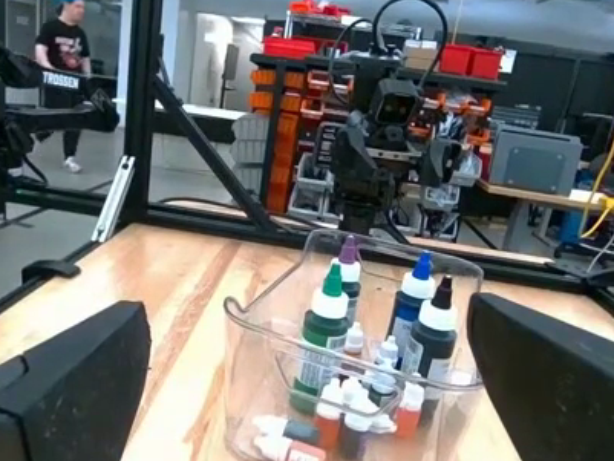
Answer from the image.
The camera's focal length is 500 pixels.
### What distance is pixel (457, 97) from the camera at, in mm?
Approx. 2245 mm

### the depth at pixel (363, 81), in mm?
Approx. 661 mm

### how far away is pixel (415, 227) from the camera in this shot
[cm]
Approx. 239.4 cm

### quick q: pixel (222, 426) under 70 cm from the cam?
Yes

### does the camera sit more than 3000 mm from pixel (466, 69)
No

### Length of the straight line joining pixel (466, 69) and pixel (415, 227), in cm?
Approx. 73.8 cm

